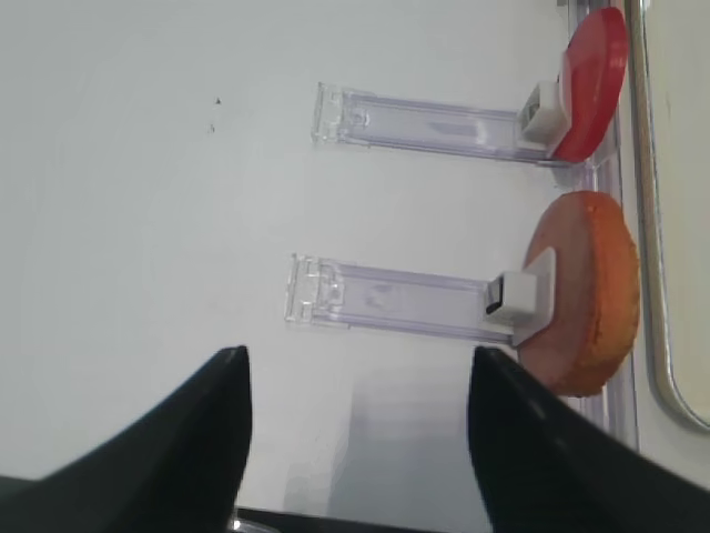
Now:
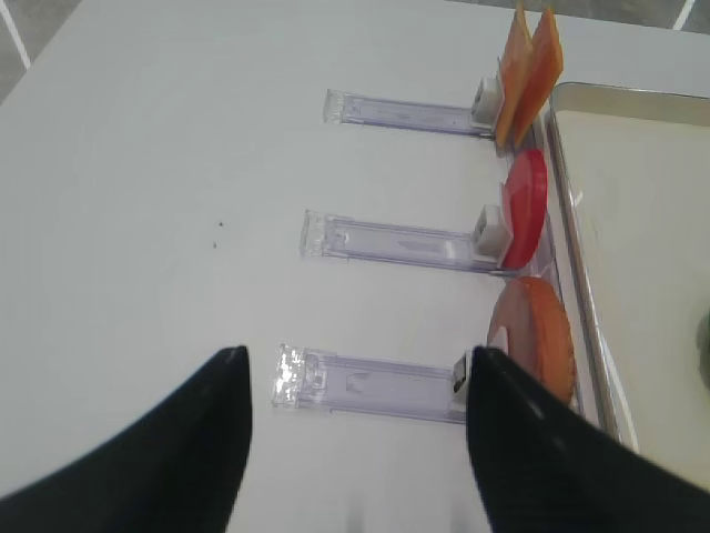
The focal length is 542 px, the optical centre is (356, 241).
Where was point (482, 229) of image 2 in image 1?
[533, 110]
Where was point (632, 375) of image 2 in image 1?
[693, 287]
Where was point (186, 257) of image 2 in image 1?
[181, 146]
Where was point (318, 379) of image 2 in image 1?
[335, 293]
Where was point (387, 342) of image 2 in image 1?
[412, 249]
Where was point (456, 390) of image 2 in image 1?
[489, 312]
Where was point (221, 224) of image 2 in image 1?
[218, 101]
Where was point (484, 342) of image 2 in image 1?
[523, 248]
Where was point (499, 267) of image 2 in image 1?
[549, 156]
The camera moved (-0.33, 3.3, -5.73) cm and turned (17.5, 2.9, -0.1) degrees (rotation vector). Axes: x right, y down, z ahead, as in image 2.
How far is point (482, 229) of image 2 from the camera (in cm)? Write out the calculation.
Match in image 1: (533, 110)
Lens distortion: small
Without the rotation = (533, 110) rotated by (-17.5, -2.9, 0.1) degrees = (499, 279)
Shift in y = 279 - 229 = 50 px
Pixels from centre = 279 - 241 = 38 px
Depth = (focal length * move down - pixels from centre * move ahead) / shift = (542 * 3.3 - 38 * (-5.73)) / 50 = (1788.6 - (-217.74)) / 50 = 2006.34 / 50 = 40.1 cm
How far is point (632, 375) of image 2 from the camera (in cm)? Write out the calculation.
Match in image 1: (693, 287)
Lens distortion: small
Without the rotation = (693, 287) rotated by (-17.5, -2.9, 0.1) degrees = (679, 460)
Shift in y = 460 - 375 = 85 px
Pixels from centre = 460 - 241 = 219 px
Depth = (focal length * move down - pixels from centre * move ahead) / shift = (542 * 3.3 - 219 * (-5.73)) / 85 = (1788.6 - (-1254.87)) / 85 = 3043.47 / 85 = 35.8 cm
